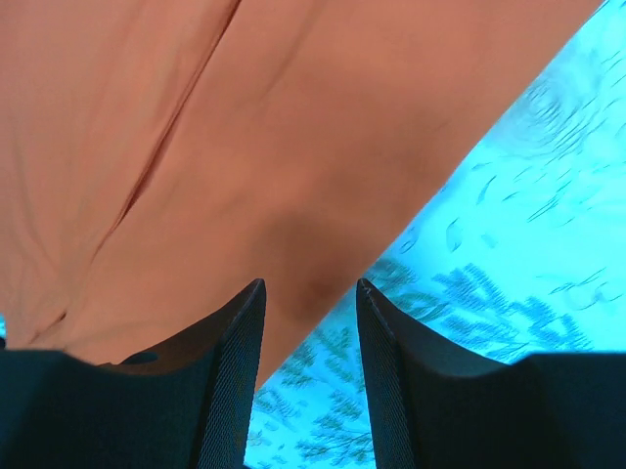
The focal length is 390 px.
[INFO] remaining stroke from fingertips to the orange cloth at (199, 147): 6.0cm
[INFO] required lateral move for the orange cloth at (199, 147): left
